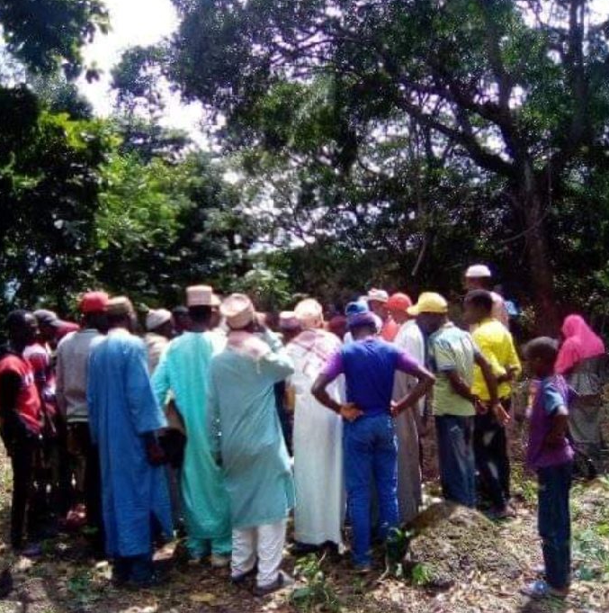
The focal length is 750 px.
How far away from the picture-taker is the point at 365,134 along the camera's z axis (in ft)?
45.1

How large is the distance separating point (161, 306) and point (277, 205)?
376 cm

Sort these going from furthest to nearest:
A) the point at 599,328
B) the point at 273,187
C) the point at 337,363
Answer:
the point at 273,187 > the point at 599,328 > the point at 337,363

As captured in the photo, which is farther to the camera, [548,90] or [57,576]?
[548,90]

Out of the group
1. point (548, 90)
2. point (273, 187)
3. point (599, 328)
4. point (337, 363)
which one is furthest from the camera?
point (273, 187)

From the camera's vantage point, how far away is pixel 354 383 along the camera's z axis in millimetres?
4790

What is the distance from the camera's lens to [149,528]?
15.7 feet

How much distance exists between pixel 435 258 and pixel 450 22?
179 inches

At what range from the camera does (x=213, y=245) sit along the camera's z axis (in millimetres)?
14850

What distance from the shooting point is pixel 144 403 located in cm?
470

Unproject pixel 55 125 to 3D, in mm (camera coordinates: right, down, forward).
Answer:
(-2919, -2118, 8770)

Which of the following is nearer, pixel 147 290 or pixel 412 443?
pixel 412 443

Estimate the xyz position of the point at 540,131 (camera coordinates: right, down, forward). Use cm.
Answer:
(377, -279, 1197)

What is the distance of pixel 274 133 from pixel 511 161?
169 inches

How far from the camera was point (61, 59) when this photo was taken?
27.7ft

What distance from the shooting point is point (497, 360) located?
587 cm

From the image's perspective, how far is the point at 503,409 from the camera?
19.5 feet

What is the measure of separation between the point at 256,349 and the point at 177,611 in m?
1.62

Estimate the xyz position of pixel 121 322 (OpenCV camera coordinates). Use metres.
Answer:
(-1.19, 0.11, 4.86)

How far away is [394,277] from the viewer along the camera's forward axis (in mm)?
14313

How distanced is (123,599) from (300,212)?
11657mm

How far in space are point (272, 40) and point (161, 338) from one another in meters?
7.82

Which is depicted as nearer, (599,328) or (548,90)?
(548,90)
